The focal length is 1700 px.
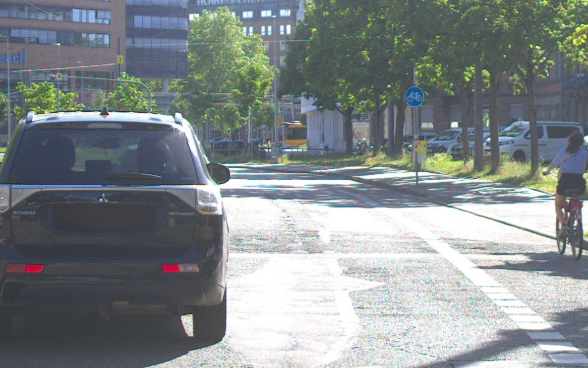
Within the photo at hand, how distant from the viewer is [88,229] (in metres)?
11.2

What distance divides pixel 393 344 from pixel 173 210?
236cm

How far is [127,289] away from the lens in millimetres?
11043

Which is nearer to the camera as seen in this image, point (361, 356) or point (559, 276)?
point (361, 356)

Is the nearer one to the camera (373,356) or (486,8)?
(373,356)

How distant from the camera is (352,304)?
1589 cm

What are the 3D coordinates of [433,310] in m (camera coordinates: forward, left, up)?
(15.39, -1.27, -1.13)

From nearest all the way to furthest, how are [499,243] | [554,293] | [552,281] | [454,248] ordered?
[554,293], [552,281], [454,248], [499,243]

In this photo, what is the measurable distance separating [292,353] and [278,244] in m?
12.4

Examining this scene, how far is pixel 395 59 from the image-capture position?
250ft

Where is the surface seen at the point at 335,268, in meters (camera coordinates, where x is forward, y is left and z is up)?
(19.94, -0.48, -0.98)

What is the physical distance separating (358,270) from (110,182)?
8.99m

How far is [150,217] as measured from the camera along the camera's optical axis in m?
11.2

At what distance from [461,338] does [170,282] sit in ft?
9.23

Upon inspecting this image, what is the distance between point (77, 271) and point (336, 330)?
3.07m

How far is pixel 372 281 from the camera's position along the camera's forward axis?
59.7 feet

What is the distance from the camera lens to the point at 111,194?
11.1 meters

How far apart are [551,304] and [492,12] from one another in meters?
31.8

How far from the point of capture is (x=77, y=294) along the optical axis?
11.2 metres

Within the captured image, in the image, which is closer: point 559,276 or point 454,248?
point 559,276

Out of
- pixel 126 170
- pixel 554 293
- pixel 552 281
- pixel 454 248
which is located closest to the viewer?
pixel 126 170

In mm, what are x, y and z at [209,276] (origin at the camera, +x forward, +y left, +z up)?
(11239, 556, -604)

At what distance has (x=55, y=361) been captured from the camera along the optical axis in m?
11.4
